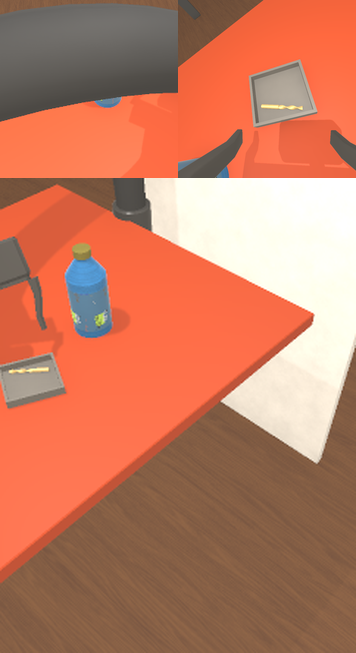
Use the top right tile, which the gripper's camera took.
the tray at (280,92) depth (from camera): 19.4 cm.
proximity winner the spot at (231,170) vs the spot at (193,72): The spot at (231,170).
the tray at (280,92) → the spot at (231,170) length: 13.8 cm.
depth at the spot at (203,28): 166.8 cm.
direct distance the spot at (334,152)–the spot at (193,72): 32.6 cm.
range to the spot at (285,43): 23.3 cm.
